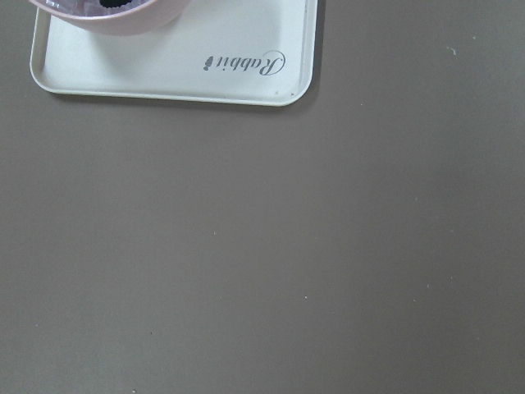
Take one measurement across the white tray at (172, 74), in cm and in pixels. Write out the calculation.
Actual size ≈ 30.9 cm
Opposite edges: (32, 52), (313, 52)
Apparent size = 313 - 32 = 281 px
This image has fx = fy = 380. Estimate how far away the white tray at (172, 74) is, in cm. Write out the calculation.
Distance = focal length · actual size / apparent size = 380 · 30.9 / 281 = 41.8 cm
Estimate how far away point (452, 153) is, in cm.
39.0
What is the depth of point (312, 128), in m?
0.40
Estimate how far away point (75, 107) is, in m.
0.42
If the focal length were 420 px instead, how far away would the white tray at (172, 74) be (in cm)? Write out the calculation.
Distance = focal length · actual size / apparent size = 420 · 30.9 / 281 = 46.2 cm
